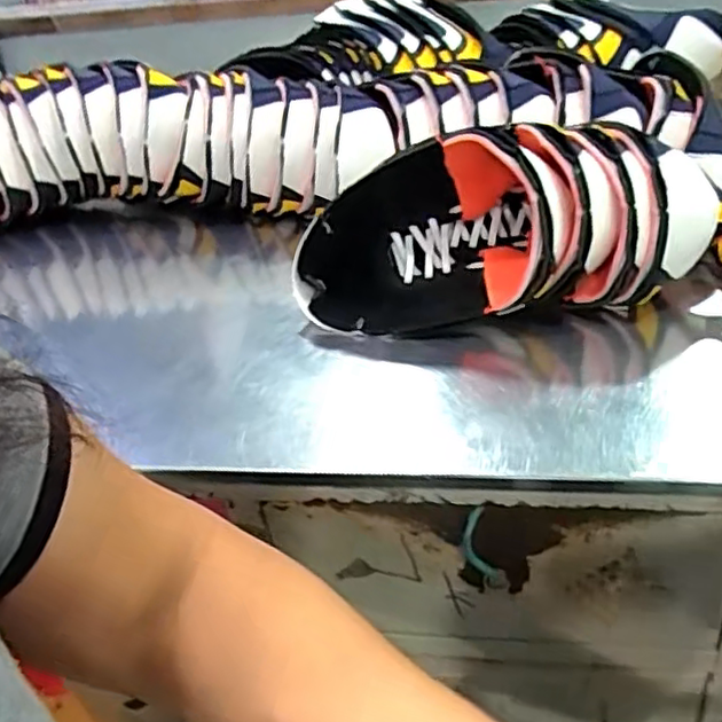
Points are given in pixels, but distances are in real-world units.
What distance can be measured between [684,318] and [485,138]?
22.3 cm

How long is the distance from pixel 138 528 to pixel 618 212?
0.42 metres

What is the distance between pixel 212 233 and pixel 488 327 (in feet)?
1.30

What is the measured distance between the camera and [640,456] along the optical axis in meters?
0.47

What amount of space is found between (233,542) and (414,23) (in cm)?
71.6

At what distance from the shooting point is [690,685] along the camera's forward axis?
56.6 cm

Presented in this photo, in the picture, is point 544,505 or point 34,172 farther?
point 34,172

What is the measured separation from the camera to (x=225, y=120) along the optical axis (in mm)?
789

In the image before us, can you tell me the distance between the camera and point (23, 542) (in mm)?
287

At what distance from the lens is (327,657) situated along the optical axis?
0.34m

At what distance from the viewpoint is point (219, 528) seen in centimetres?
37.0

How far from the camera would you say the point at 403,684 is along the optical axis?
0.34m

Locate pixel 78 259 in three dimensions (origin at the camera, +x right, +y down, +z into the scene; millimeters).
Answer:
(-340, -124, 921)

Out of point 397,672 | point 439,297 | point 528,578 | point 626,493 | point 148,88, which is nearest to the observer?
point 397,672

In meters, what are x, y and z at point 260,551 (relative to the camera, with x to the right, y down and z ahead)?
(-0.049, 0.094, 0.374)

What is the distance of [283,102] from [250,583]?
1.790ft

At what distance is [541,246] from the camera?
0.56 meters

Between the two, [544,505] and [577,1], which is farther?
[577,1]

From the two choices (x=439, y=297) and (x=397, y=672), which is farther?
(x=439, y=297)

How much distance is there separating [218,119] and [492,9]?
0.39 metres

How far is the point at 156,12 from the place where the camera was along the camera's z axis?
1.05 meters

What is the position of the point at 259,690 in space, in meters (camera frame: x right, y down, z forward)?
(-0.043, 0.143, 0.331)

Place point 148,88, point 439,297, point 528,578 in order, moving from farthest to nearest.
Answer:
point 148,88 > point 439,297 > point 528,578
